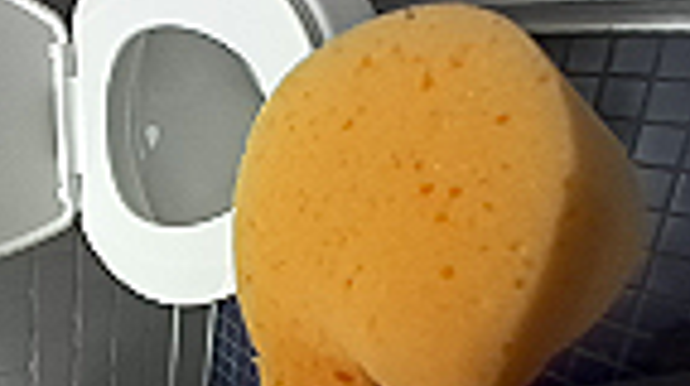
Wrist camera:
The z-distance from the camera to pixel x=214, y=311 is 119.3cm.
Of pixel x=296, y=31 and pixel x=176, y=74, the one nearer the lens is pixel x=296, y=31.
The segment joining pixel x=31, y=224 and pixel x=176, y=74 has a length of 27.2cm.
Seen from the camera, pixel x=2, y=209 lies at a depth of 52.7cm.
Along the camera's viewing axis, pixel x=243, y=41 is 33.2cm out.
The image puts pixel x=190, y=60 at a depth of 57.8cm.
